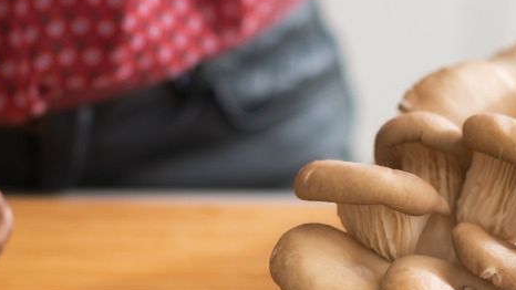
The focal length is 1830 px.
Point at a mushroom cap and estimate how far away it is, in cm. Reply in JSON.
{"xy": [368, 187], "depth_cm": 64.1}
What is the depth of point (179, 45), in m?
0.86
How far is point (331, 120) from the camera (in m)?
0.97
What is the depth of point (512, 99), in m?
0.71
